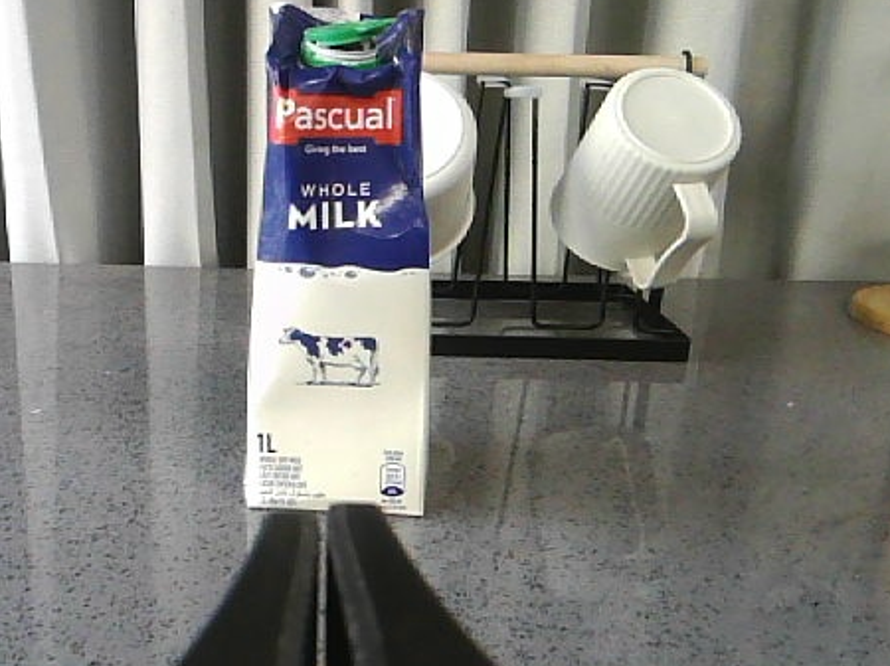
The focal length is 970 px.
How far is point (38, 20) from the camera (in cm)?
71.6
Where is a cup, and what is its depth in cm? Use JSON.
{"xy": [631, 202], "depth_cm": 54.6}
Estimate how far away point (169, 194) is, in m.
0.76
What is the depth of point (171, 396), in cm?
52.5
